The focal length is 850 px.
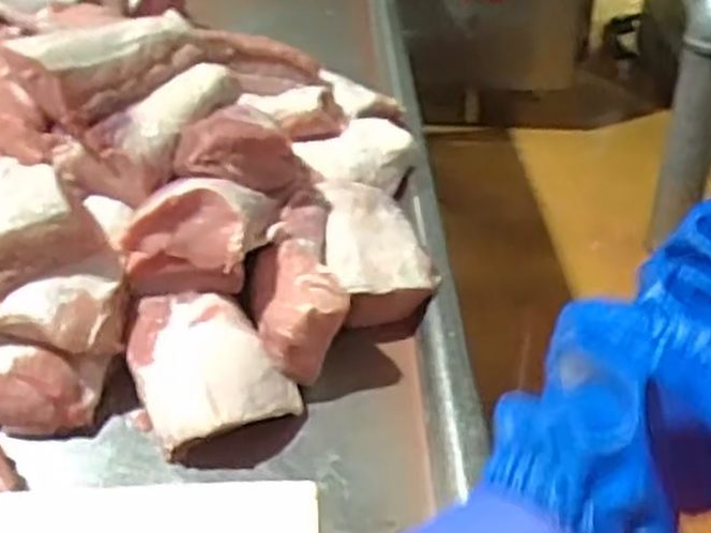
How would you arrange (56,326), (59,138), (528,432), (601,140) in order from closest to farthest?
(528,432) → (56,326) → (59,138) → (601,140)

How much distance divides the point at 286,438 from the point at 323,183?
30.1 centimetres

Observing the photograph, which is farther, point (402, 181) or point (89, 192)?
point (402, 181)

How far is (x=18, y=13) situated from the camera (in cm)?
109.3

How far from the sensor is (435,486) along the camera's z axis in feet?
2.127

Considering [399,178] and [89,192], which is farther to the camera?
[399,178]

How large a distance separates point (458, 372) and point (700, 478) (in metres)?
0.403

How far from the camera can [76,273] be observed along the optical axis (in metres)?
0.713

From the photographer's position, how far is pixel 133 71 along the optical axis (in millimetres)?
819

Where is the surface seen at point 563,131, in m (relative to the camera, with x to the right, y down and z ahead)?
(0.640, -0.417, 2.659)

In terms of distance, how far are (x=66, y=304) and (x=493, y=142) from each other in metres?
2.131

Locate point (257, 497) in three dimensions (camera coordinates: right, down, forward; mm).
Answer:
(-55, 128, 470)

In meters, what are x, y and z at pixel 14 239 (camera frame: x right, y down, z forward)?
(-0.283, -0.023, 0.691)

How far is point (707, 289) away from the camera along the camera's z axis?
341 millimetres

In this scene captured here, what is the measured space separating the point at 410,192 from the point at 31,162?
0.409 metres

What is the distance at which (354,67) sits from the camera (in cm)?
181.6

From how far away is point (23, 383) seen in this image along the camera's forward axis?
675mm

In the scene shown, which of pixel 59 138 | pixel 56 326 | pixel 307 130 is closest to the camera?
pixel 56 326

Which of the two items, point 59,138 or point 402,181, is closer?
point 59,138

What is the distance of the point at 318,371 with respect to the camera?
2.395 feet

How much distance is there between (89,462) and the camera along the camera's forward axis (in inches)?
26.53

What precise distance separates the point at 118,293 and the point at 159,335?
0.051 meters

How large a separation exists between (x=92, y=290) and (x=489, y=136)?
6.955ft
